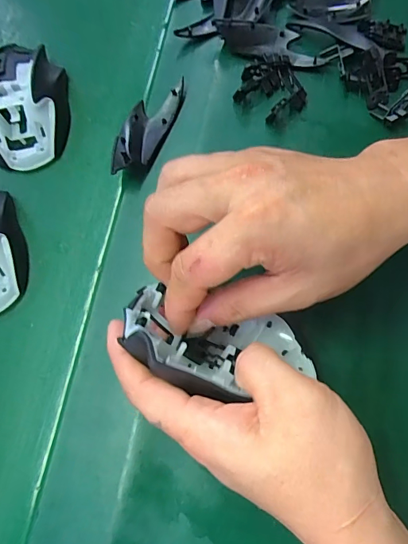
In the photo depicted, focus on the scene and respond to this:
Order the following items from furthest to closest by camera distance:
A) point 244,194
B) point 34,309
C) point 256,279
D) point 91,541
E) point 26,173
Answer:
point 26,173, point 34,309, point 91,541, point 256,279, point 244,194

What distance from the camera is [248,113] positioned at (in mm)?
353

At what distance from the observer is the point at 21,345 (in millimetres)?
305

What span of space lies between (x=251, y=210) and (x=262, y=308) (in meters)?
0.061

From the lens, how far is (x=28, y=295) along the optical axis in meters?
0.319

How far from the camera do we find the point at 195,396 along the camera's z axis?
0.206m

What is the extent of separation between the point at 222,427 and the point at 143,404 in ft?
0.147

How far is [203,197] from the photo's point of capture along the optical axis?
0.206 meters

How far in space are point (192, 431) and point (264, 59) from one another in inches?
12.21

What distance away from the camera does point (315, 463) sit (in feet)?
0.548

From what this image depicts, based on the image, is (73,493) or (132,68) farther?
(132,68)

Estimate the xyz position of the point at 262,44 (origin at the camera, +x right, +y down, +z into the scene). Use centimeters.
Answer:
(5.3, -19.3, 36.9)

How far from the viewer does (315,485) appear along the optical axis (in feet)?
0.545

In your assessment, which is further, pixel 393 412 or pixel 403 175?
pixel 393 412

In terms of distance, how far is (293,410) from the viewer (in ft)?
0.578

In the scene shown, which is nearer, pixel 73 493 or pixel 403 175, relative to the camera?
pixel 403 175

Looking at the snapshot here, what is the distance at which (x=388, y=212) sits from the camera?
20.5cm

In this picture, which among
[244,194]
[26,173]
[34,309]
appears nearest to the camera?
[244,194]

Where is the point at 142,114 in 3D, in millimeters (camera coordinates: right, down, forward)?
(-47, -125, 353)

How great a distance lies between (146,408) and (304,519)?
0.304 ft

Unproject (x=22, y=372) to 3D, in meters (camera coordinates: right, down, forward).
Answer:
(-0.127, 0.074, 0.298)

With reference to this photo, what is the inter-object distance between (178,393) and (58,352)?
133 mm

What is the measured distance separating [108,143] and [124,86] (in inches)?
2.16
